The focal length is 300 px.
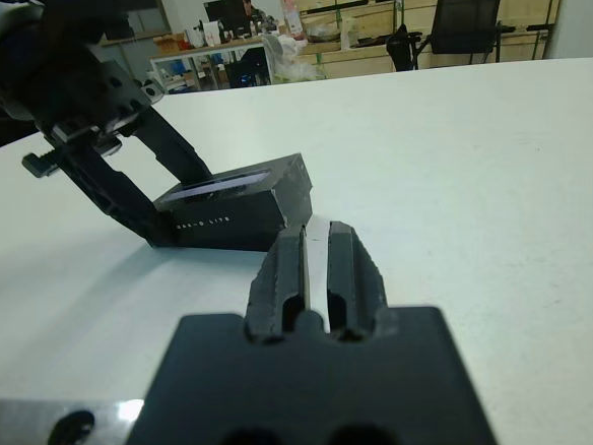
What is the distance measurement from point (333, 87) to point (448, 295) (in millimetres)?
526

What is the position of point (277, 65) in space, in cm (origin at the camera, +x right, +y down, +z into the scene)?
(-14.1, -121.3, 244.4)

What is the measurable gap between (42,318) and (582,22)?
2.788 meters

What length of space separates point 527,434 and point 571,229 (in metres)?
0.129

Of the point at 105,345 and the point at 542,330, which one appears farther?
the point at 105,345

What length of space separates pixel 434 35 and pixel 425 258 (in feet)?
8.055

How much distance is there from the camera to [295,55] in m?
2.444

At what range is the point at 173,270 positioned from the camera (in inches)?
7.74

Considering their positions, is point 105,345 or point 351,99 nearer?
point 105,345

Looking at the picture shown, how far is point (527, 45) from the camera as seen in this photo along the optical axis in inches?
80.99

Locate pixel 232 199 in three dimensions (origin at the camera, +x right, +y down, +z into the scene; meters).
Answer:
(-0.038, -0.013, 0.183)

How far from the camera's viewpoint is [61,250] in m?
0.245

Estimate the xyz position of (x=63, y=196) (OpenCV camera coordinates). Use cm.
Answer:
(-25.2, -2.7, 34.5)

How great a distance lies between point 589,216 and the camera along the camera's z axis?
0.548ft

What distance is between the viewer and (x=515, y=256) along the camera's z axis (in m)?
0.153

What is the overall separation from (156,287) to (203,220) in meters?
0.049

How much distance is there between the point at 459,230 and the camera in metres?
0.179

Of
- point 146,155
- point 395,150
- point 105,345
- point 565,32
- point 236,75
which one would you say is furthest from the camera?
point 236,75

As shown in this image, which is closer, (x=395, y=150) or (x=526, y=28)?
(x=395, y=150)

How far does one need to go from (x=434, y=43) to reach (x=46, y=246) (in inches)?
97.89

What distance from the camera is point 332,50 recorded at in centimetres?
249.3

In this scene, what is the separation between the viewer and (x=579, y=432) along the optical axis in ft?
0.276

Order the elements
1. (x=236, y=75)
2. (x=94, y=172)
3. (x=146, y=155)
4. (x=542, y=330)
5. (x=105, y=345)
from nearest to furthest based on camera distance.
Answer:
1. (x=542, y=330)
2. (x=105, y=345)
3. (x=94, y=172)
4. (x=146, y=155)
5. (x=236, y=75)
